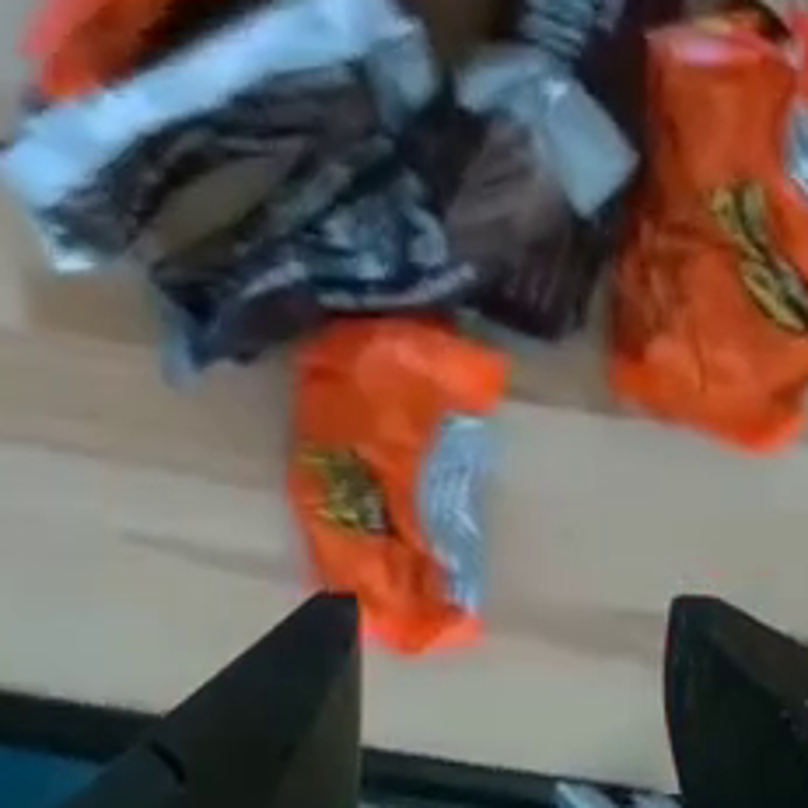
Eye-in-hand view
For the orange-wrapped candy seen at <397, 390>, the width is 3.3 centimetres.
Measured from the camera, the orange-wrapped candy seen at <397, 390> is 18.3 centimetres away.
